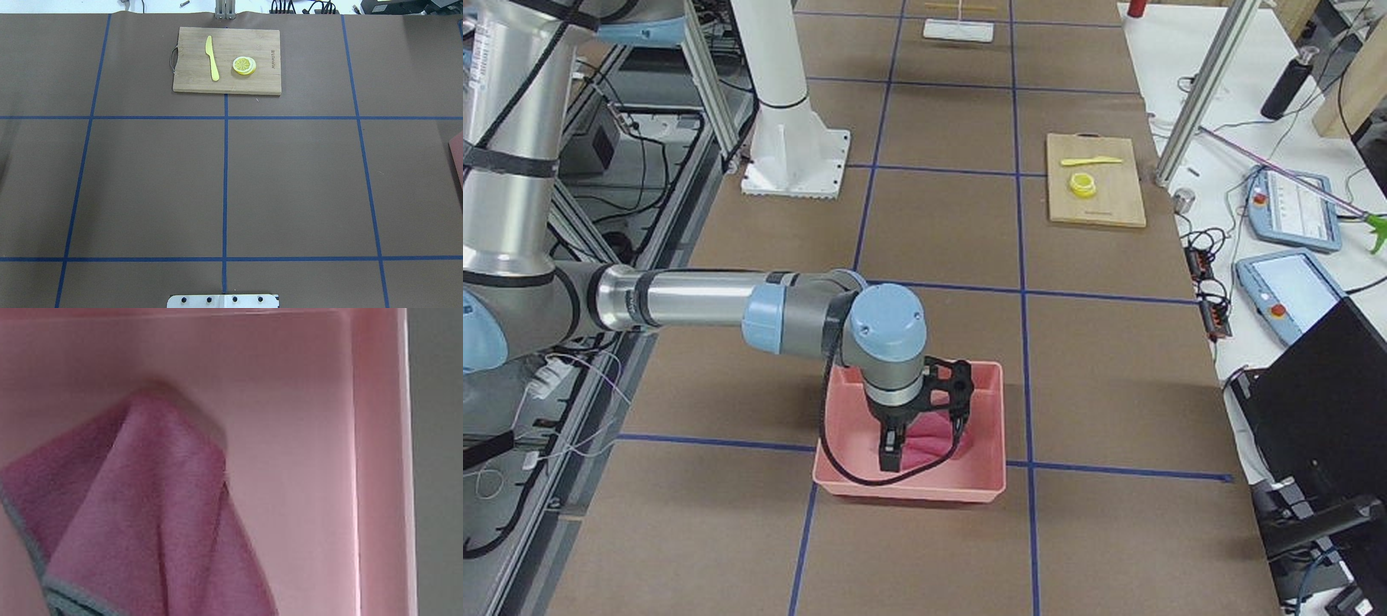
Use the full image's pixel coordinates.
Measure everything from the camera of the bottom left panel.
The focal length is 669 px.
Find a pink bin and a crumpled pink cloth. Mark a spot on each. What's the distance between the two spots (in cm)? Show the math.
Pink bin: pixel (398, 486), depth ≈ 28.6 cm
Crumpled pink cloth: pixel (142, 541), depth ≈ 32.7 cm
Gap across the image ≈ 12.1 cm
Depth gap = 32.7 − 28.6 = 4.1 cm
Distance = √(gap across the image² + depth gap²) = √(12.1² + 4.1²) = 12.8 cm
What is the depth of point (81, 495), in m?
0.369
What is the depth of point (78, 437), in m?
0.368
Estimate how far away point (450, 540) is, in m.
0.378
